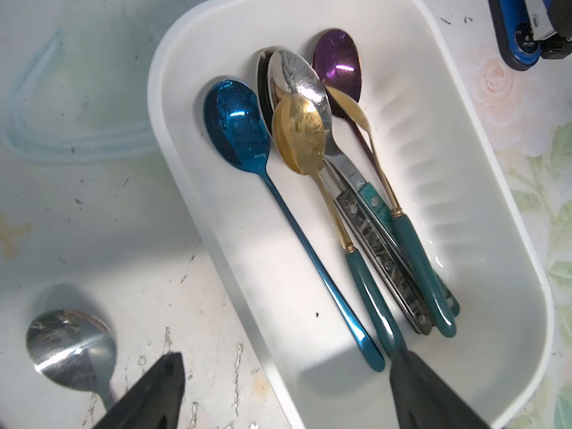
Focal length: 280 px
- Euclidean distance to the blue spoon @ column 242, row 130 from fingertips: 4.5 in.
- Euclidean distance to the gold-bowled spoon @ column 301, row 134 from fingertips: 4.4 in.
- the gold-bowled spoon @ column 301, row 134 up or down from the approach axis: Up.
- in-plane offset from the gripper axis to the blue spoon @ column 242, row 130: 1.1 in to the left, 1.6 in up.
